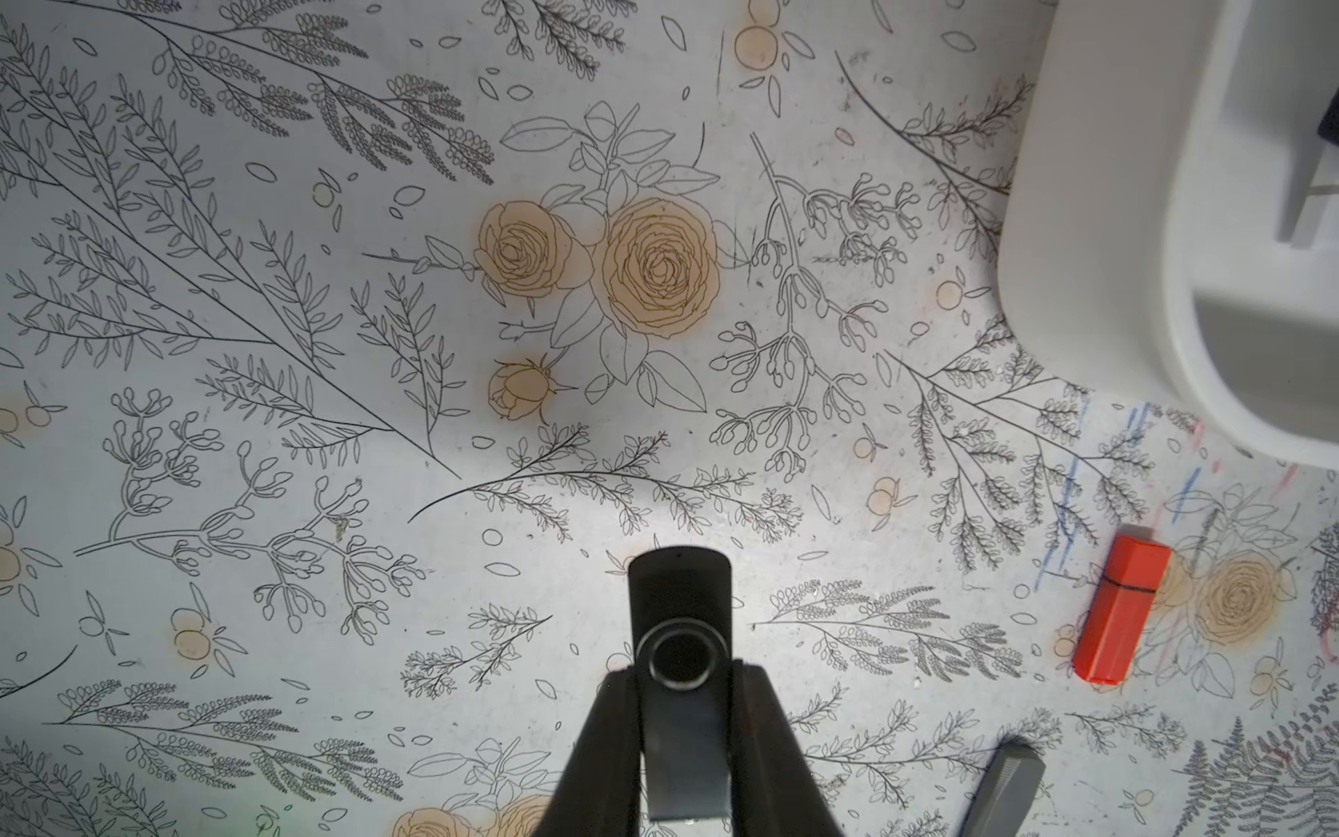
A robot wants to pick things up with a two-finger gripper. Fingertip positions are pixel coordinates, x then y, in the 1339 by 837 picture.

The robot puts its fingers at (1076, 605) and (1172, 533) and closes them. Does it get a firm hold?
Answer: No

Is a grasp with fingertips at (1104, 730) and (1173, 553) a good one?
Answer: No

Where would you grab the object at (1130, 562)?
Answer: [[1069, 603], [1153, 611]]

